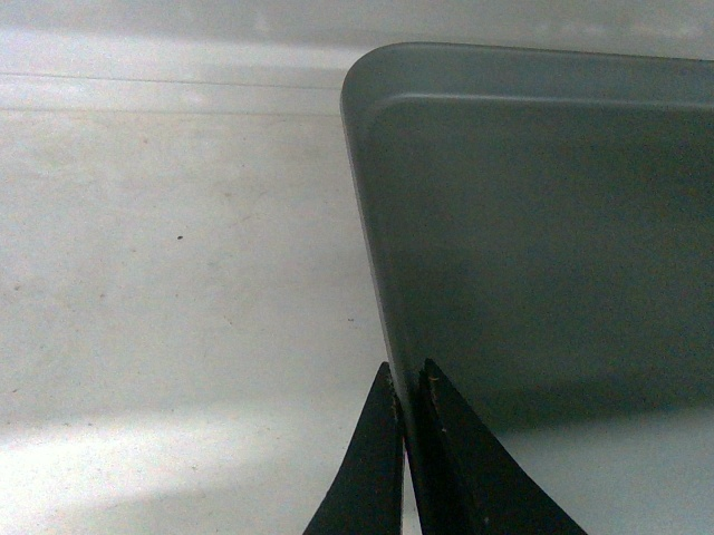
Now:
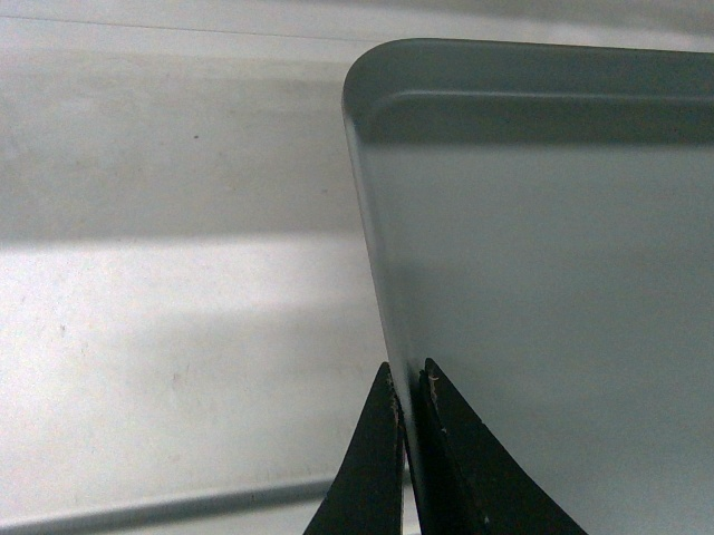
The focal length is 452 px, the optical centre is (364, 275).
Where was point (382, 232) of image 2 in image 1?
moved
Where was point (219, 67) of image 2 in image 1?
[210, 129]
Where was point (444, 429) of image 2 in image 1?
on the gripper
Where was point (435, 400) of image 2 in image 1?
on the gripper
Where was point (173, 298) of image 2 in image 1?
out of view
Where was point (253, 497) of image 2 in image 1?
out of view
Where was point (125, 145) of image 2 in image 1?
[84, 254]
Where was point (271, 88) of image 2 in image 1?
[277, 157]
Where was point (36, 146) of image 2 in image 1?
out of view
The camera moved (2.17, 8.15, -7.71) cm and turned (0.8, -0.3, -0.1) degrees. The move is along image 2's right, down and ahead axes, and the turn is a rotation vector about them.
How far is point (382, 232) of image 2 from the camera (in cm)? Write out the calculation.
In image 1: it moved, so can't triangulate
Depth ~ 12.4 cm
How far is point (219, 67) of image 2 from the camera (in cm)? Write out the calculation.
In image 1: (210, 129)
Lens distortion: small
Without the rotation = (210, 129) rotated by (-0.8, 0.3, 0.1) degrees = (214, 136)
Disparity in y = 136 - 67 = 69 px
Pixels from centre = 136 - 275 = -139 px
Depth = (focal length * move down - pixels from centre * move ahead) / disparity = (452 * 8.15 - (-139) * (-7.71)) / 69 = (3683.8 - 1071.69) / 69 = 2612.11 / 69 = 37.9 cm
